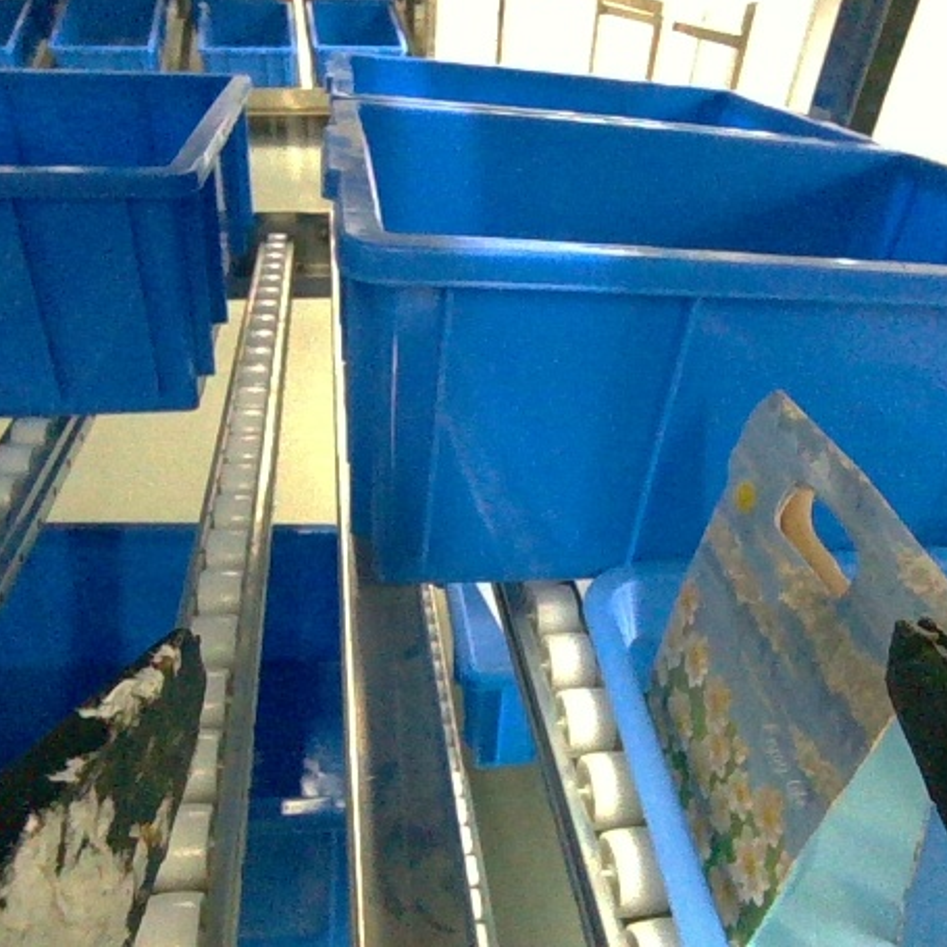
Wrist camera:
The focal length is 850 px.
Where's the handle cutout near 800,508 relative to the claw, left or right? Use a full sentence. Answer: From the hand's current position, the handle cutout near 800,508 is to the right.
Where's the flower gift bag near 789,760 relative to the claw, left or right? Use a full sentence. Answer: From the hand's current position, the flower gift bag near 789,760 is to the right.
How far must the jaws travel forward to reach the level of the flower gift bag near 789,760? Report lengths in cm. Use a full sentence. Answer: The fingertips would come level with the flower gift bag near 789,760 after a forward move of 9.8cm.
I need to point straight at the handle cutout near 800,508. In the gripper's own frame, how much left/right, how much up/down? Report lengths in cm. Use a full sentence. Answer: Aligning the claw with the handle cutout near 800,508 in gripper coordinates takes 9.2cm right and 7.7cm down.
